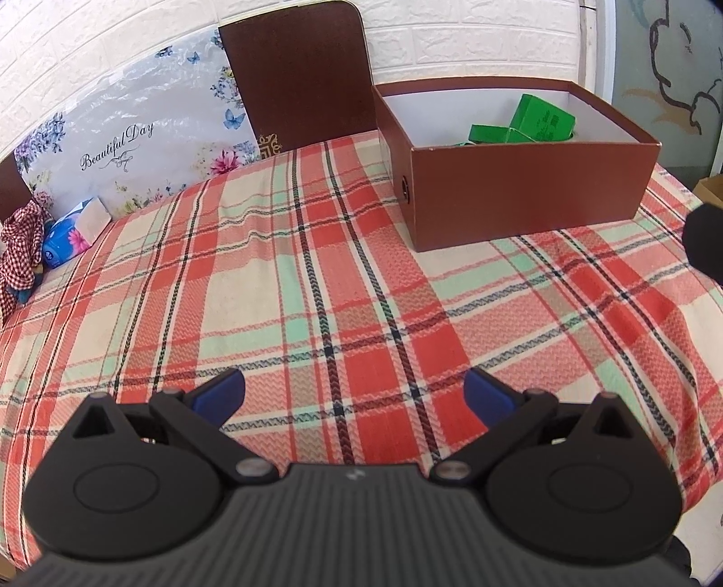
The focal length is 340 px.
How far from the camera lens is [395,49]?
0.448 m

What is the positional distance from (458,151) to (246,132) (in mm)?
392

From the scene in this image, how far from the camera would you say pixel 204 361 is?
0.254m

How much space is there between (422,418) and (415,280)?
119 millimetres

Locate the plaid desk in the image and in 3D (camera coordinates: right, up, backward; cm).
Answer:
[253,289], at (-9.2, 0.2, -30.4)

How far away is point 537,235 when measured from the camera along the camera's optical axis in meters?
0.293

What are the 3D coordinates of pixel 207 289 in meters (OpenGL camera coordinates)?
(-0.144, 0.002, -0.315)

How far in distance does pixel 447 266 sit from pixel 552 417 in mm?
215

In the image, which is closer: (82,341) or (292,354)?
(292,354)

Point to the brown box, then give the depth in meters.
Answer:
(528,189), 0.251 meters

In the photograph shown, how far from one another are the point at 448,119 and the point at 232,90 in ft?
1.069

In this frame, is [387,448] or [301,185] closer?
[387,448]

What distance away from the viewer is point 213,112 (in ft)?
1.460

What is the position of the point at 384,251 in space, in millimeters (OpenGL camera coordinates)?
(30, 37, -307)

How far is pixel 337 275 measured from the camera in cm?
29.8

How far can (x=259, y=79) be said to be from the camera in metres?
0.429

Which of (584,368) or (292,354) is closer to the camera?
(584,368)

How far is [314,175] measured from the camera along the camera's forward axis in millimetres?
426

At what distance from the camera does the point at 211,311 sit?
292 millimetres
